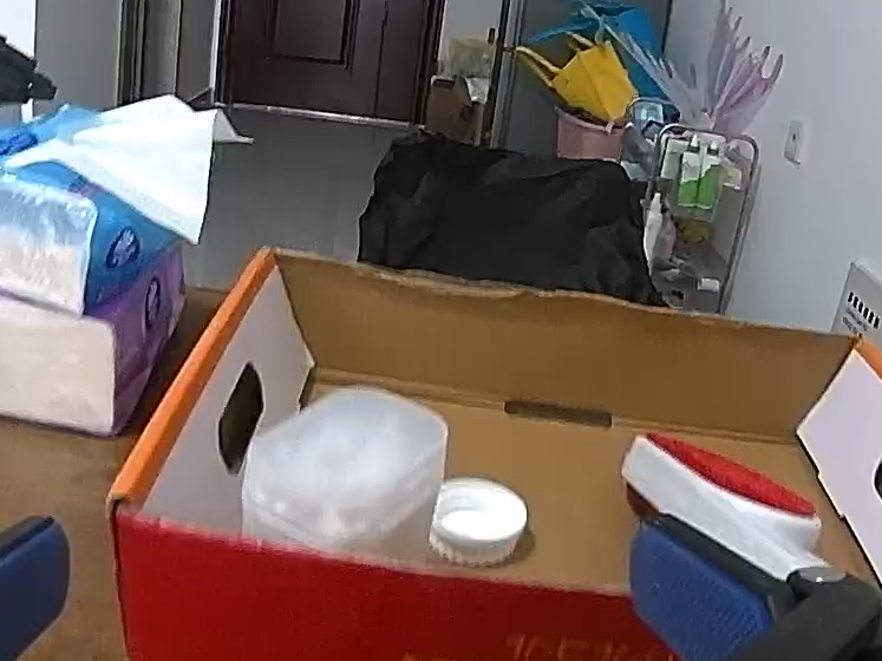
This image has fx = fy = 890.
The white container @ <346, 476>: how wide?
~6.1 centimeters

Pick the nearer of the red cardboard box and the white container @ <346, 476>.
the white container

